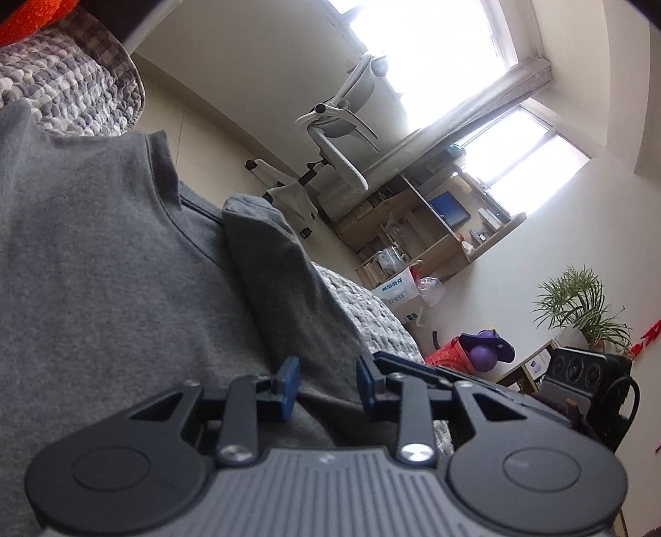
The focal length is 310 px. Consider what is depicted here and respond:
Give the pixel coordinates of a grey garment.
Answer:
[103, 269]

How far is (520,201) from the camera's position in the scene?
6.620 feet

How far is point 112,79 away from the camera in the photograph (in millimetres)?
262

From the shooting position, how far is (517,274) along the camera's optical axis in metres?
1.772

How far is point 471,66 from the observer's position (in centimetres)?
187.7

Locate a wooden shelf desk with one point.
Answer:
(434, 231)

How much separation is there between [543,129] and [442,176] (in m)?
1.156

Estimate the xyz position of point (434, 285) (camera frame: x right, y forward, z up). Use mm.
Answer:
(668, 1833, 36)

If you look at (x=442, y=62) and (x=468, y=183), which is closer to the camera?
(x=442, y=62)

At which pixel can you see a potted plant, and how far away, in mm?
(578, 306), 1273 mm

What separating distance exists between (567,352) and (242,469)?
26.6 cm

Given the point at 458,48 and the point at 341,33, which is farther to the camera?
the point at 458,48

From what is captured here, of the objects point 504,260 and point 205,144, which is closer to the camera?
point 205,144

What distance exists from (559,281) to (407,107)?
1.705 meters

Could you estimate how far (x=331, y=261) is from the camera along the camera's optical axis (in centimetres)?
190.2

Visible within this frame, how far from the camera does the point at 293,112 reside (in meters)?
1.841

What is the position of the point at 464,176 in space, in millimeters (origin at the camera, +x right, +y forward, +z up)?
(1182, 2336, 984)

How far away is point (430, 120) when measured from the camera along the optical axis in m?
2.151

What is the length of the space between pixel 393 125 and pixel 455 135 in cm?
55.7

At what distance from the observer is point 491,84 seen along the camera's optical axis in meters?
1.839
